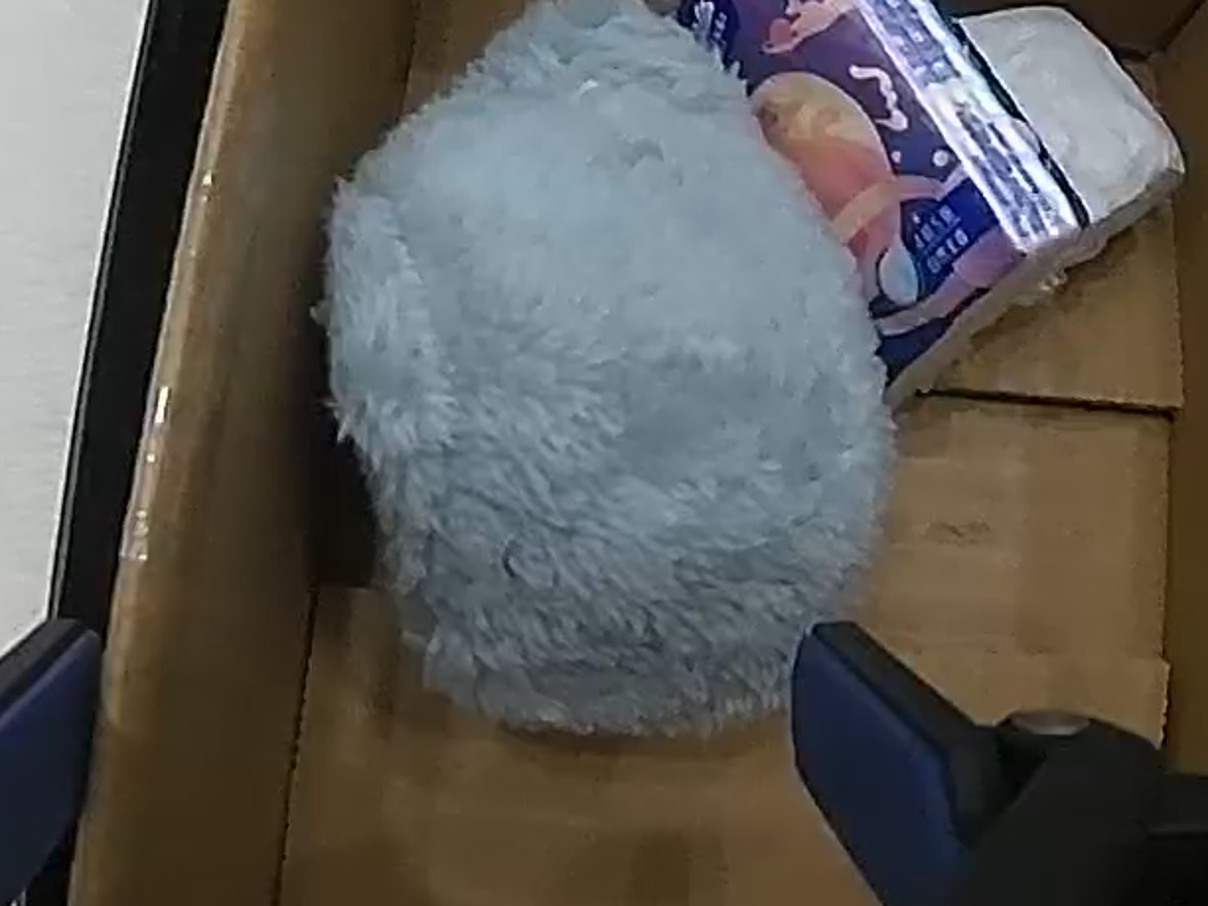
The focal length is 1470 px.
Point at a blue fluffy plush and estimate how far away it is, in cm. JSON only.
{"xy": [608, 401], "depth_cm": 16.2}
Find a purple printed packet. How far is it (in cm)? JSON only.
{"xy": [948, 206], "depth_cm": 19.0}
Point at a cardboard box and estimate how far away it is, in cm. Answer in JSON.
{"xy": [1201, 500], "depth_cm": 21.1}
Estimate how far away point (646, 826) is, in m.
0.214
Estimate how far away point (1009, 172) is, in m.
0.188
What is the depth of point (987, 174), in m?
0.187
